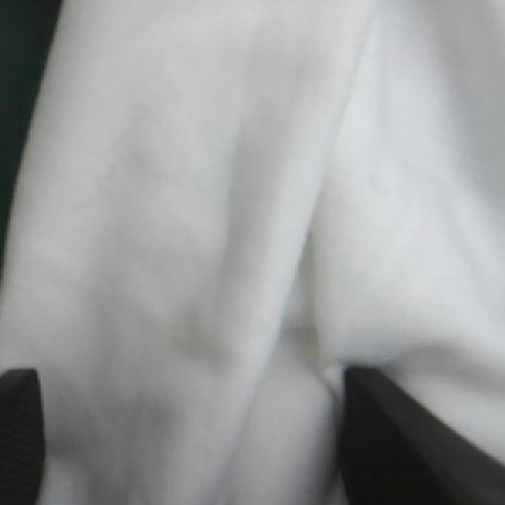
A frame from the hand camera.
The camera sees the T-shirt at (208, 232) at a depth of 11 centimeters.
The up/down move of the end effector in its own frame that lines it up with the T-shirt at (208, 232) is 3 centimeters up.
